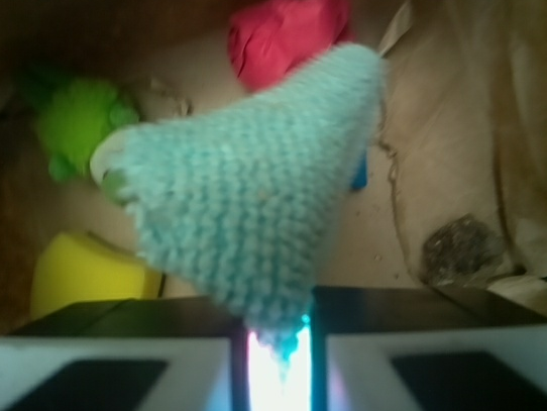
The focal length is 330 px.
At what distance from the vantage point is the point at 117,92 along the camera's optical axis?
14.8 centimetres

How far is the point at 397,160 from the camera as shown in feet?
0.56

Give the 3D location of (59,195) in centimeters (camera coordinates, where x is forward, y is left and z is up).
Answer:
(17.9, 12.0, 0.5)

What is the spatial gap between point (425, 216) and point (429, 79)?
7.1cm

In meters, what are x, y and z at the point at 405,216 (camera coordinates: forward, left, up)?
(0.175, -0.069, -0.006)

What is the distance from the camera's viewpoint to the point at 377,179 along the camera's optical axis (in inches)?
6.89

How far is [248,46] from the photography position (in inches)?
5.44

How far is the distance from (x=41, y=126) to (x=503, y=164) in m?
0.23

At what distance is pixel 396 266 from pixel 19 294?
0.20 meters

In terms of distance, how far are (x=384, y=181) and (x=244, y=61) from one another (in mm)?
92

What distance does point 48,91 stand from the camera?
14.6 cm

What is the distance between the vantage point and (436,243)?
6.28 inches

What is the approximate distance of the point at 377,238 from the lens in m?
0.18

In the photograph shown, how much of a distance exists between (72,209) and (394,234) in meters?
0.18

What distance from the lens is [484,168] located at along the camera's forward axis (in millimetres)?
171

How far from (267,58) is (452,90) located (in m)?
0.10

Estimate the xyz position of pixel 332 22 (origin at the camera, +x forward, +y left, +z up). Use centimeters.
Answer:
(12.7, -2.3, 7.1)

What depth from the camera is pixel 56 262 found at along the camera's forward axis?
15.4 centimetres
